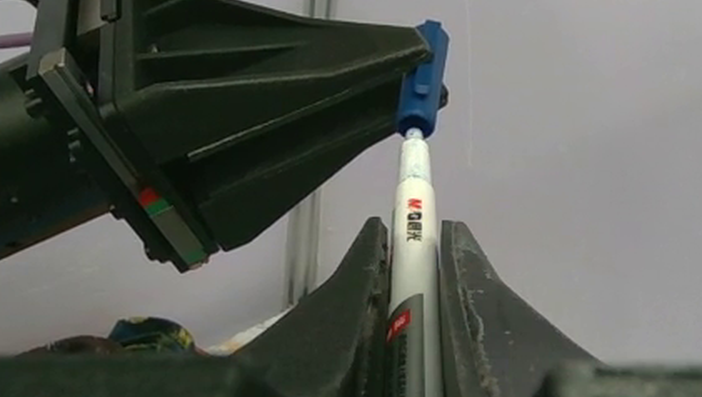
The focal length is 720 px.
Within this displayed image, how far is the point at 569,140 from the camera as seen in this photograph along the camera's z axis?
0.75 m

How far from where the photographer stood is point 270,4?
863 mm

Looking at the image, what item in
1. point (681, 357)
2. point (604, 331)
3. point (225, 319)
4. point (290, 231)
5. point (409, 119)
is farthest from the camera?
point (290, 231)

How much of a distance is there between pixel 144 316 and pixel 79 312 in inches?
3.31

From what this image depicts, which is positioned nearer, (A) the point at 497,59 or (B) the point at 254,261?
(A) the point at 497,59

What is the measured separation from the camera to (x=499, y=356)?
0.08 meters

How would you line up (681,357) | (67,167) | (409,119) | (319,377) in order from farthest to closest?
(681,357) > (67,167) > (409,119) > (319,377)

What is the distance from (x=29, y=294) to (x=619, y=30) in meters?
0.63

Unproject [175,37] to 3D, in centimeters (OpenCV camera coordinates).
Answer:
(-5.4, -5.1, 23.0)

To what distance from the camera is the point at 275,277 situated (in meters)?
1.01

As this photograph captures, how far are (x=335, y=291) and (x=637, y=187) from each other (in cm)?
67.7

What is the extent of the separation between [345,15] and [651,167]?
0.42 meters

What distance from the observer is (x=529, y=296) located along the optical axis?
32.36 inches

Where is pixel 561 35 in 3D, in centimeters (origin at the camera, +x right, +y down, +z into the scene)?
(22.2, -17.1, 73.4)

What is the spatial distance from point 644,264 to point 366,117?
0.60 m

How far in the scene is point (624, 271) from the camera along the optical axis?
2.434 feet

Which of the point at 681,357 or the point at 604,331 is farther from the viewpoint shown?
the point at 604,331

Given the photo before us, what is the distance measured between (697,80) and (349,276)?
2.133 feet

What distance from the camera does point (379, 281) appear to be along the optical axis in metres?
0.12

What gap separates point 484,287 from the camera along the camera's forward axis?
0.10 m

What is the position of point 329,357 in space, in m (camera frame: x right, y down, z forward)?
(-0.002, 0.017, 0.080)

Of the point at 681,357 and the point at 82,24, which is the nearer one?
the point at 82,24

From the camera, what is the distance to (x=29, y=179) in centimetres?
22.2
